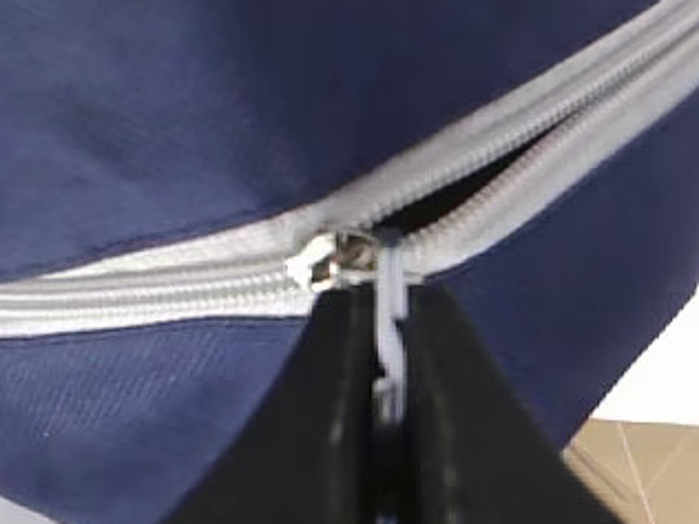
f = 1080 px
Give me the depth of the point at (237, 12). I need it in inches.
Answer: About 4.9 inches.
Which is further into the scene, the point at (206, 487) or the point at (394, 312)?
Answer: The point at (394, 312).
Tell which is farther away: the point at (319, 354) or the point at (366, 211).
Answer: The point at (366, 211).
What depth would a depth sensor at the camera report for the point at (649, 441)? I need it in inches.
Answer: About 60.1 inches.
How much is the distance from the point at (206, 487) to the point at (394, 312)? I need it in inches.
Answer: About 1.3 inches.
the camera and the point at (288, 401) less than 9 inches apart?
Answer: Yes.
Please give distance of the point at (319, 354) from the point at (288, 401). I need it in inches.
Answer: About 0.3 inches.
how far is it the point at (366, 211) to the point at (237, 12)
I need it in inches.
Answer: About 1.1 inches.
